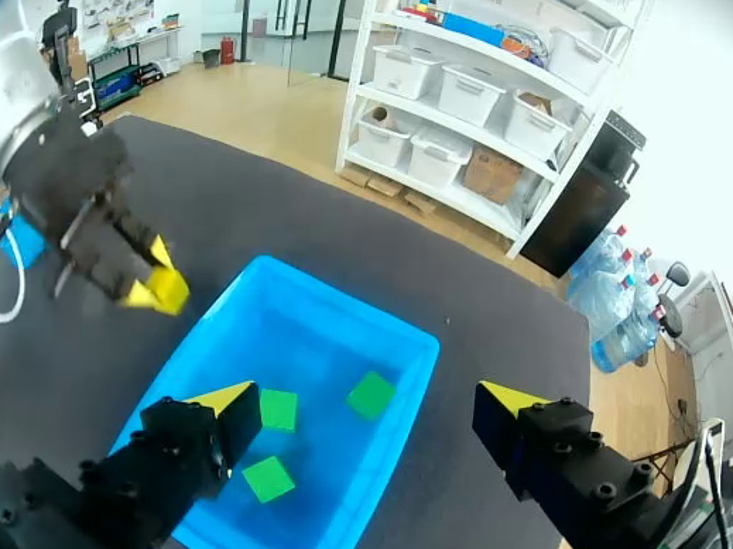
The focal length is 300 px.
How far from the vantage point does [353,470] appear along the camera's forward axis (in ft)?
0.691

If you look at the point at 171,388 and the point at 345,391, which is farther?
the point at 345,391

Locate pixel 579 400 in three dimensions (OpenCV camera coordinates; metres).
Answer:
(0.268, 0.158, 0.281)

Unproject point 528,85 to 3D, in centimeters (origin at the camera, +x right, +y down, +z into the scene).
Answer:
(85.6, -103.0, 119.0)

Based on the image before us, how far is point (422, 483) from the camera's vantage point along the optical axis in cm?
21.6

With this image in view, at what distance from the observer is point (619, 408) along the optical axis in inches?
38.82

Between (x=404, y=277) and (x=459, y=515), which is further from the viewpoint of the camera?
(x=404, y=277)

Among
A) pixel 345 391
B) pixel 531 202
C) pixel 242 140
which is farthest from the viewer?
pixel 242 140

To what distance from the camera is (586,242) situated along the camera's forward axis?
123.8 centimetres

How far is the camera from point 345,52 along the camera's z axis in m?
2.604

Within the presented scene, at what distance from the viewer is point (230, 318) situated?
9.16 inches

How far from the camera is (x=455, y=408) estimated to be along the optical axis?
26.5 cm

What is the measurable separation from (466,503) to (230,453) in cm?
24.2

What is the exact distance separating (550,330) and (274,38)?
13.738ft

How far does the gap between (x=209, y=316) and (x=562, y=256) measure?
5.467 feet

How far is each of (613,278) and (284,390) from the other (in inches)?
54.13

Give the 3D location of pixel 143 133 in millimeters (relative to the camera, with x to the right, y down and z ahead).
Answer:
(-526, -334, 496)

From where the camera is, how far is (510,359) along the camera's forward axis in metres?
0.307

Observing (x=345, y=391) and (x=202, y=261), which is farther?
(x=202, y=261)

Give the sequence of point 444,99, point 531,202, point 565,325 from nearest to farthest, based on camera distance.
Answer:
1. point 565,325
2. point 444,99
3. point 531,202

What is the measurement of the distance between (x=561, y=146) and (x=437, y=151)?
669 millimetres

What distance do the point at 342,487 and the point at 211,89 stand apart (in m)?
3.453

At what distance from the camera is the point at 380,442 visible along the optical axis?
0.204 metres
